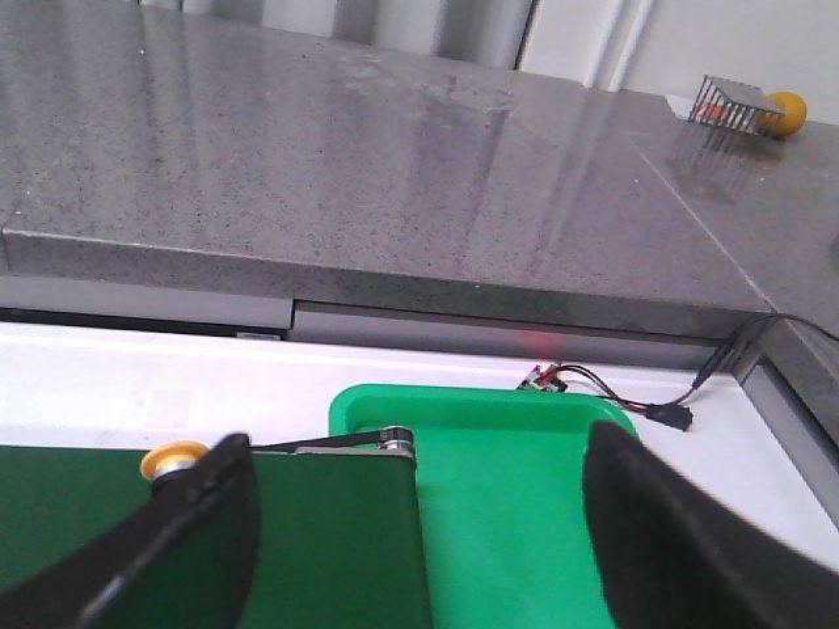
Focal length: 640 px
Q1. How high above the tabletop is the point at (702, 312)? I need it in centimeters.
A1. 7.8

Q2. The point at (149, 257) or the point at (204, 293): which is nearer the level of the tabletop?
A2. point at (204, 293)

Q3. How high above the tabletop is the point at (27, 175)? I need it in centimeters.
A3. 9.7

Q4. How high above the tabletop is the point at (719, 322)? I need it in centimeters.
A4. 6.8

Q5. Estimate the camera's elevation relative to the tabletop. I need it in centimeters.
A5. 40.5

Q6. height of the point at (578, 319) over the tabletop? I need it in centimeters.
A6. 5.9

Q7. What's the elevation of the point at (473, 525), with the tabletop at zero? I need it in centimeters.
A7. 0.0

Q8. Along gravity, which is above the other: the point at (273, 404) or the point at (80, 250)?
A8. point at (80, 250)

